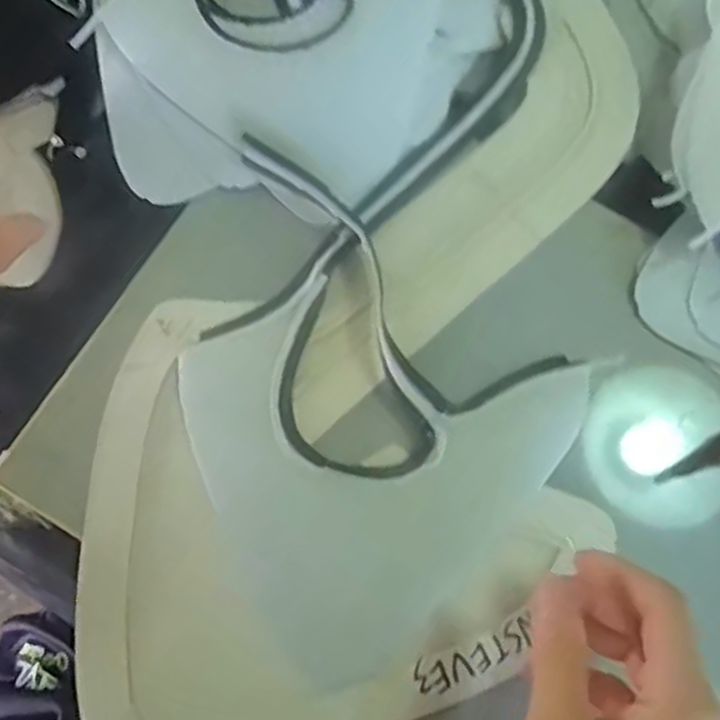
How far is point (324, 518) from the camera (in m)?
0.347
